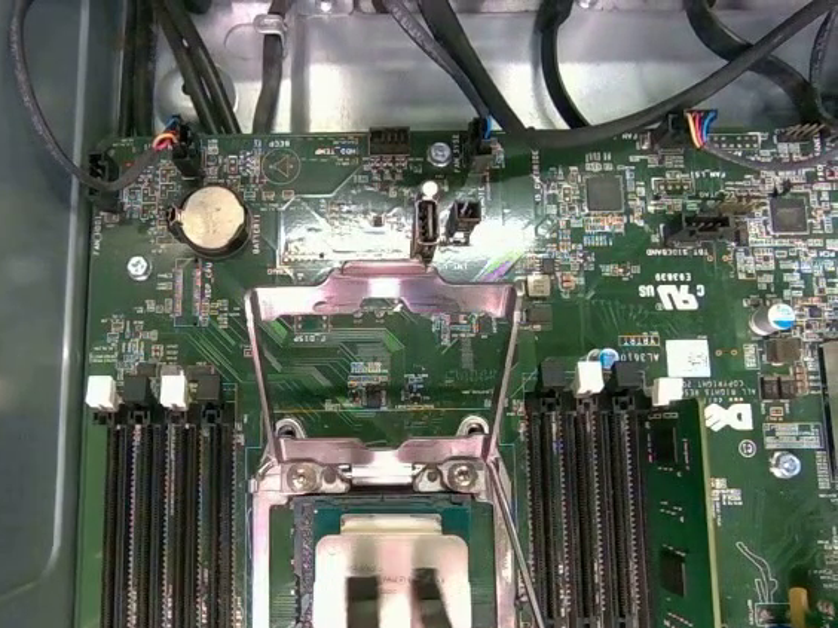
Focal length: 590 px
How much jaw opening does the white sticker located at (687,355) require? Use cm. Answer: 1.3 cm
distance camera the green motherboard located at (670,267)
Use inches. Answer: 7.2 in
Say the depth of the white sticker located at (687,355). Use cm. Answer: 17.9 cm
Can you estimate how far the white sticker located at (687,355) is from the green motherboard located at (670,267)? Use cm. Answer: 2.8 cm
